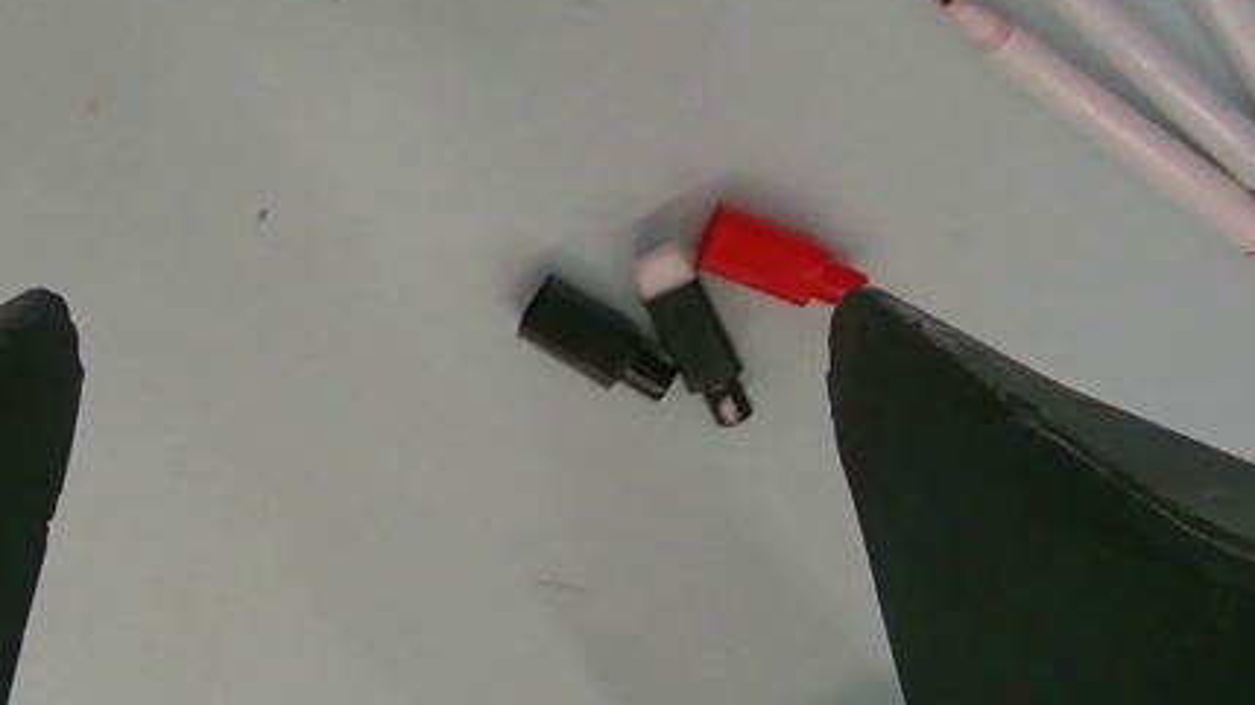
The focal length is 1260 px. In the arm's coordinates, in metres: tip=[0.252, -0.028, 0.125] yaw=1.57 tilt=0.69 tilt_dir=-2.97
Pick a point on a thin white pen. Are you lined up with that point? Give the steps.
Thin white pen: at (1215, 124)
Going straight down, the gripper lands at: (536, 134)
Gap right in the image ≈ 0.136 m
Gap up in the image ≈ 0.004 m
Image right, in the arm's axes = (cos(yaw), sin(yaw)) = (cos(1.57), sin(1.57)) = (0.001, 1.000)
Image up, in the arm's axes = (-sin(yaw), cos(yaw)) = (-1.000, 0.001)
Move = gap right * image right + gap up * image up = 0.136 * (0.001, 1.000) + 0.004 * (-1.000, 0.001) = (-0.004, 0.136) m
Goal = tip + move = (0.252, -0.028) + (-0.004, 0.136) = (0.248, 0.108) m
Distance to move = sqrt((-0.004)^2 + 0.136^2) = 0.136 m
Lined up (within 0.02 m)? 0.136 >= 0.02, so no
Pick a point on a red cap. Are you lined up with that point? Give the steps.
Red cap: at (759, 253)
Going straight down, the gripper lands at: (536, 134)
Gap right in the image ≈ 0.046 m
Gap up in the image ≈ -0.022 m
Image right, in the arm's axes = (cos(yaw), sin(yaw)) = (cos(1.57), sin(1.57)) = (0.001, 1.000)
Image up, in the arm's axes = (-sin(yaw), cos(yaw)) = (-1.000, 0.001)
Move = gap right * image right + gap up * image up = 0.046 * (0.001, 1.000) + (-0.022) * (-1.000, 0.001) = (0.022, 0.046) m
Goal = tip + move = (0.252, -0.028) + (0.022, 0.046) = (0.274, 0.018) m
Distance to move = sqrt(0.022^2 + 0.046^2) = 0.051 m
Lined up (within 0.02 m)? 0.051 >= 0.02, so no
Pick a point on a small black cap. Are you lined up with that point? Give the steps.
Small black cap: at (577, 329)
Going straight down, the gripper lands at: (536, 134)
Gap right in the image ≈ 0.010 m
Gap up in the image ≈ -0.041 m
Image right, in the arm's axes = (cos(yaw), sin(yaw)) = (cos(1.57), sin(1.57)) = (0.001, 1.000)
Image up, in the arm's axes = (-sin(yaw), cos(yaw)) = (-1.000, 0.001)
Move = gap right * image right + gap up * image up = 0.010 * (0.001, 1.000) + (-0.041) * (-1.000, 0.001) = (0.041, 0.010) m
Goal = tip + move = (0.252, -0.028) + (0.041, 0.010) = (0.293, -0.018) m
Distance to move = sqrt(0.041^2 + 0.010^2) = 0.042 m
Lined up (within 0.02 m)? 0.042 >= 0.02, so no
